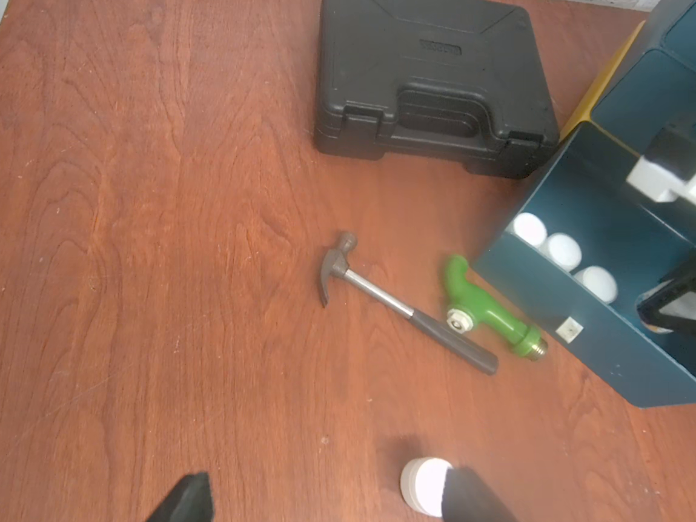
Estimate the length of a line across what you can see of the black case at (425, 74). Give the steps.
True span ≈ 22.2 cm
Opposite edges: (320, 61), (547, 90)
Span in pixels = √((547 − 320)² + (90 − 61)²) = 229 px
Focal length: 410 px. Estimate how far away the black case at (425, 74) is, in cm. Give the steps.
Depth = focal length × true span ÷ span in pixels = 410 × 22.2 ÷ 229 = 39.7 cm
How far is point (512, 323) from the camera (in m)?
0.352
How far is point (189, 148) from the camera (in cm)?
39.2
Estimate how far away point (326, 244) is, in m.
0.372
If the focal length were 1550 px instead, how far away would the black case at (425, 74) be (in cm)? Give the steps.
Depth = focal length × true span ÷ span in pixels = 1550 × 22.2 ÷ 229 = 150.3 cm
